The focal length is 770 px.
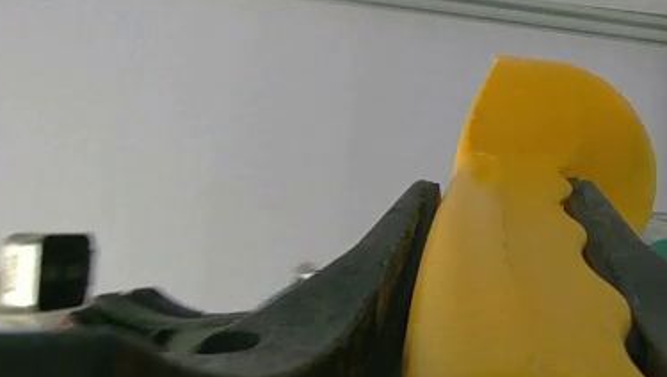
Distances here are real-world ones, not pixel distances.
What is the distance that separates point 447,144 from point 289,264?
227mm

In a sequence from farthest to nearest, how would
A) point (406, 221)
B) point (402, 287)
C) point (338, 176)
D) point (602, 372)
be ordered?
point (338, 176) → point (406, 221) → point (402, 287) → point (602, 372)

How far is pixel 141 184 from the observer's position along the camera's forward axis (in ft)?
3.13

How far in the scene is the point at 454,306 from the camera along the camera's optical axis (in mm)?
83

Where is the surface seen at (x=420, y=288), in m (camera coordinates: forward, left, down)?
(0.094, -0.011, 0.012)

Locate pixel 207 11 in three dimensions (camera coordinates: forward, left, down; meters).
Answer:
(0.993, 0.153, -0.221)

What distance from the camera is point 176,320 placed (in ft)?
1.43

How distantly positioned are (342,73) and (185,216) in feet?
0.80

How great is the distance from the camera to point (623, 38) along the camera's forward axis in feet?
3.02

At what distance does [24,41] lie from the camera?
1011 mm

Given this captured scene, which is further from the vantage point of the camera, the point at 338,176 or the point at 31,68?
the point at 31,68

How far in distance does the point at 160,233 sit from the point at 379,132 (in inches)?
10.63

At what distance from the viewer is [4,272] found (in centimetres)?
45.7

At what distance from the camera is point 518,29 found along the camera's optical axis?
3.090ft

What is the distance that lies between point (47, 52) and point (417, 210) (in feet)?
3.15

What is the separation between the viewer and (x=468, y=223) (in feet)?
0.37

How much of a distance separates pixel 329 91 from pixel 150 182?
0.23m

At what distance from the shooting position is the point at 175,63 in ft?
3.23

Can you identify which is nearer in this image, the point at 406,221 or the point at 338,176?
the point at 406,221

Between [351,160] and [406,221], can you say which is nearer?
[406,221]

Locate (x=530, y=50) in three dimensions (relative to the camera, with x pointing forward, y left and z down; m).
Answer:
(0.934, -0.246, -0.172)

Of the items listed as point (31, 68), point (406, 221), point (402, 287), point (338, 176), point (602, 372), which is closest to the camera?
point (602, 372)

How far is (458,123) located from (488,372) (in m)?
0.88
